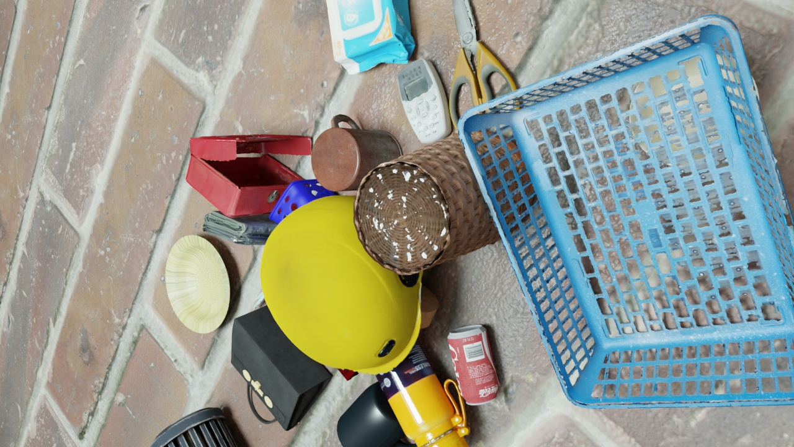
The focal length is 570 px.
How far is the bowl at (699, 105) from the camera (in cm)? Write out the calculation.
Opposite edges: (708, 51), (760, 163)
Physical size ≈ 12.8 cm
Apparent size = √((760 − 708)² + (163 − 51)²) = 123 px
Distance from the camera = focal length × physical size ÷ apparent size = 570 × 12.8 ÷ 123 = 59.3 cm
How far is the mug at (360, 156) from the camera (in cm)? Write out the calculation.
Opposite edges: (320, 184), (388, 132)
Physical size ≈ 12.3 cm
Apparent size = √((388 − 320)² + (184 − 132)²) = 86 px
Distance from the camera = focal length × physical size ÷ apparent size = 570 × 12.3 ÷ 86 = 81.5 cm
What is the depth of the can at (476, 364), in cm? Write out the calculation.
Opposite edges: (463, 326), (482, 404)
Physical size ≈ 10.8 cm
Apparent size = √((482 − 463)² + (404 − 326)²) = 80 px
Distance from the camera = focal length × physical size ÷ apparent size = 570 × 10.8 ÷ 80 = 77.0 cm
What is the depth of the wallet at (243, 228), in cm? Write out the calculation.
Opposite edges: (202, 225), (273, 230)
Physical size ≈ 11.6 cm
Apparent size = √((273 − 202)² + (230 − 225)²) = 71 px
Distance from the camera = focal length × physical size ÷ apparent size = 570 × 11.6 ÷ 71 = 93.1 cm
